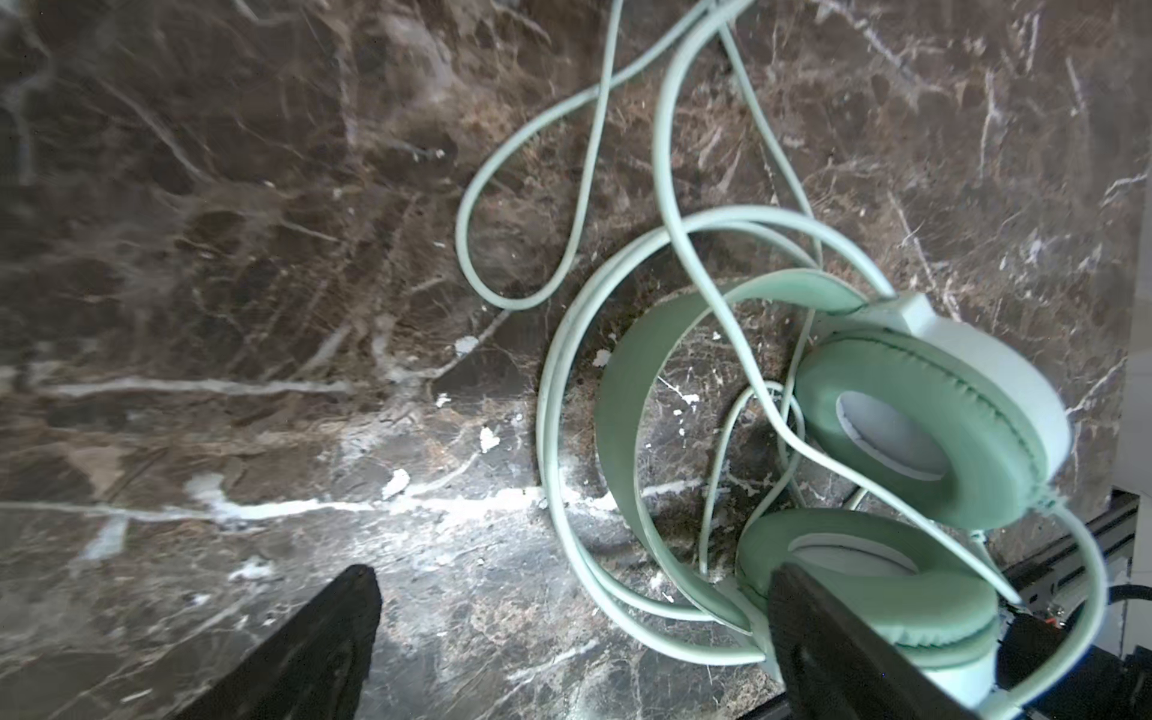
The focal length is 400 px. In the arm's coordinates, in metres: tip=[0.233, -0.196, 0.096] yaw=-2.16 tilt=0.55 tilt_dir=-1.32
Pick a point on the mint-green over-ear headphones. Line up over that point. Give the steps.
Mint-green over-ear headphones: at (933, 418)
Going straight down, the gripper lands at: (490, 472)
Gap right in the image ~ 0.165 m
Gap up in the image ~ 0.023 m
Image right, in the arm's axes = (cos(yaw), sin(yaw)) = (cos(-2.16), sin(-2.16)) = (-0.556, -0.831)
Image up, in the arm's axes = (-sin(yaw), cos(yaw)) = (0.831, -0.556)
Move = gap right * image right + gap up * image up = 0.165 * (-0.556, -0.831) + 0.023 * (0.831, -0.556) = (-0.073, -0.150) m
New position = tip + move = (0.233, -0.196) + (-0.073, -0.150) = (0.160, -0.346) m
Distance to move = sqrt((-0.073)**2 + (-0.150)**2) = 0.167 m
Already lined up (within 0.02 m)? 0.167 >= 0.02, so no
